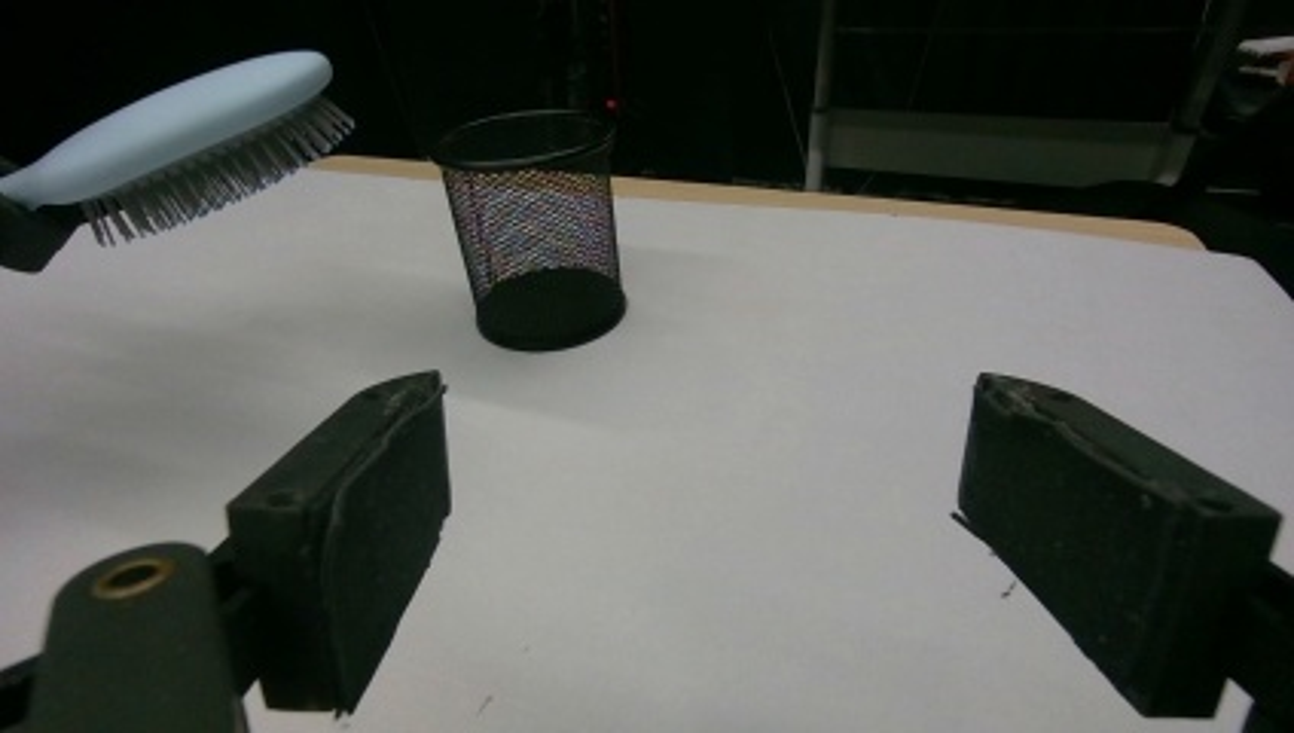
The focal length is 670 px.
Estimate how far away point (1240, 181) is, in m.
1.680
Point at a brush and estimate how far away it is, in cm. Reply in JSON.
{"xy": [209, 142], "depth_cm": 25.1}
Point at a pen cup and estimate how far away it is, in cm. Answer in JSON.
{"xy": [511, 212], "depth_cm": 29.7}
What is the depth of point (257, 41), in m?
1.345
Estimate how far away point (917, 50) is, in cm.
159.0
